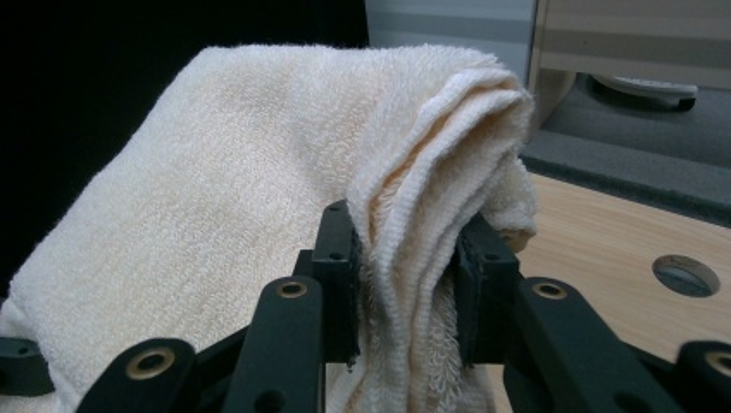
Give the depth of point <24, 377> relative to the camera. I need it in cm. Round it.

13

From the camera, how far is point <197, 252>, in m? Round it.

0.10

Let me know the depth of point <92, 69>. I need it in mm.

796

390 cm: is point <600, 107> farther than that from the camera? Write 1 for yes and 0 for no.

0

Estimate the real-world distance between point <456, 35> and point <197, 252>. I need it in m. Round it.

1.44

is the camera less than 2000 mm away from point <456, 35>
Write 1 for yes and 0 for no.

1

